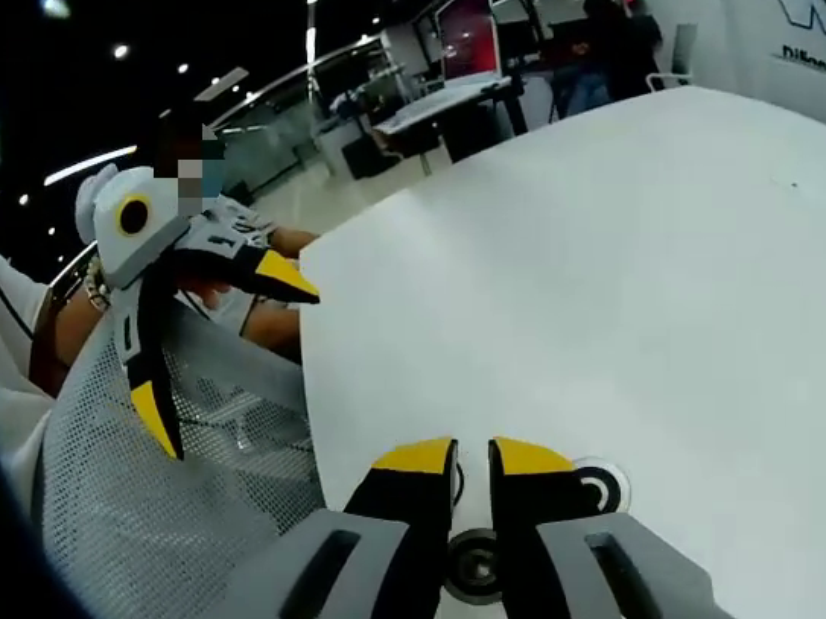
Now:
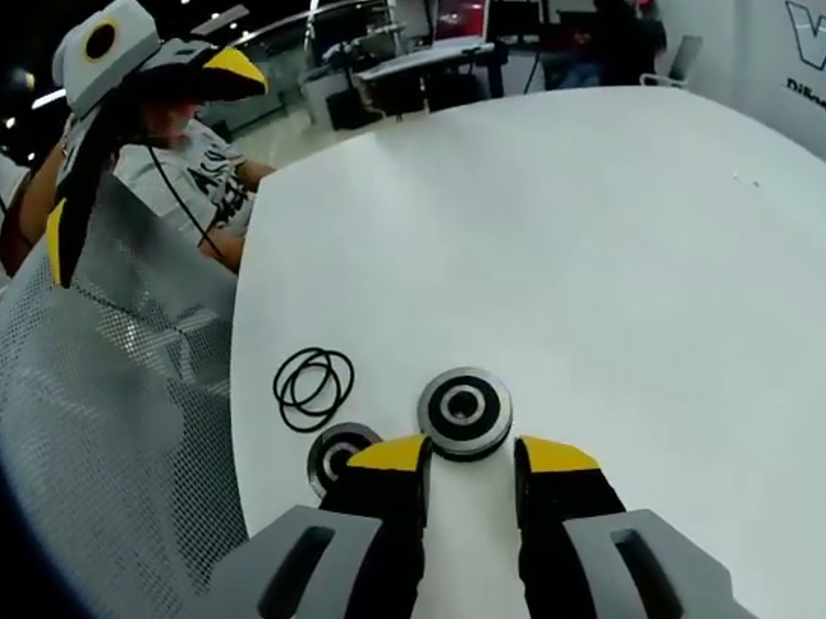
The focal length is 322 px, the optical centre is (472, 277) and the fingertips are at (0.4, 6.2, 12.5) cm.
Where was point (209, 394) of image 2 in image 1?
[292, 484]
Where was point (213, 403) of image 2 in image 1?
[302, 500]
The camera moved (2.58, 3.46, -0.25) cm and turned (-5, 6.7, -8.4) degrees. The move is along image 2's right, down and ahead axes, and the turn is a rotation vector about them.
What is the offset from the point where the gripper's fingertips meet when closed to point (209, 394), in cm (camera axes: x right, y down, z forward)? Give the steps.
Match in image 1: (292, 484)
Lens distortion: too large to triangulate
Estimated depth ≈ 16.7 cm
Right of the camera ≈ -19.5 cm
Down from the camera ≈ 8.7 cm
From the fingertips = (right, down, depth) − fingertips = (-19.5, 8.7, 16.7) − (0.4, 6.2, 12.5) = (-19.9, 2.5, 4.2) cm
Between the fingers? no
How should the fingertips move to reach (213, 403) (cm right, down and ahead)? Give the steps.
Match in image 1: (302, 500)
Lens distortion: too large to triangulate
Estimated depth ≈ 16.3 cm
Right of the camera ≈ -18.7 cm
Down from the camera ≈ 9.1 cm
From the fingertips = (right, down, depth) − fingertips = (-18.7, 9.1, 16.3) − (0.4, 6.2, 12.5) = (-19.1, 2.9, 3.8) cm
Between the fingers? no
